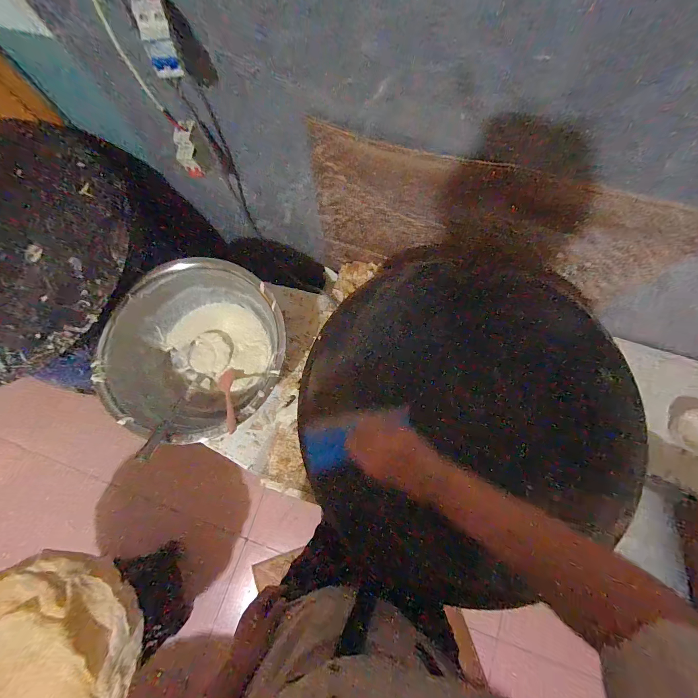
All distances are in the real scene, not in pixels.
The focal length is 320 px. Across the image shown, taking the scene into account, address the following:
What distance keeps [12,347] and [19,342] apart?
14 millimetres

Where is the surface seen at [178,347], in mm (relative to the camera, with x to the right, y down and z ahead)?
(-414, -1, 756)

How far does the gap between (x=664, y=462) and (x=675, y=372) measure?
0.208 m

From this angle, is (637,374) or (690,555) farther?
(637,374)

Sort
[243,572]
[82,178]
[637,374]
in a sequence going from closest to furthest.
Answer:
[82,178]
[637,374]
[243,572]

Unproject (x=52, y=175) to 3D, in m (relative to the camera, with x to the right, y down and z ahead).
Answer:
(-0.438, -0.255, 0.464)

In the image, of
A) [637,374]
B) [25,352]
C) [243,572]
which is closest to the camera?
[25,352]

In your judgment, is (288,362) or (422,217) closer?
(422,217)

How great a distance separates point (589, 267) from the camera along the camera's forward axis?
59.7cm

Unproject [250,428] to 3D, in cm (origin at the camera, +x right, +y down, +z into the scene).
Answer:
(-23.3, 18.6, 73.0)

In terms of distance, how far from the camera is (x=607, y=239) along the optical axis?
1.751 ft

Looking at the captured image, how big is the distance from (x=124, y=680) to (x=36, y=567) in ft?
1.022

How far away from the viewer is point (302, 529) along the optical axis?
3.842 feet

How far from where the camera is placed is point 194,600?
101.3 centimetres

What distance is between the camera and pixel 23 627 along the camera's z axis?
0.668 meters

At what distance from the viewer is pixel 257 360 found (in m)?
0.771

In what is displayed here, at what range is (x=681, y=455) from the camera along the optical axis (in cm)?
69.4

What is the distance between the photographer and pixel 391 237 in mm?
698

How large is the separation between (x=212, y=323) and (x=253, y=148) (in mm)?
390

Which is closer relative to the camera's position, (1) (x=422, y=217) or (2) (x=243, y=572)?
(1) (x=422, y=217)

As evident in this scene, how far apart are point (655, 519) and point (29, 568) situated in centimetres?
130.4

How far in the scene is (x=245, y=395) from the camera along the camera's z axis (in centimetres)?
74.6

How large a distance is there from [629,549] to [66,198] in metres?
1.167
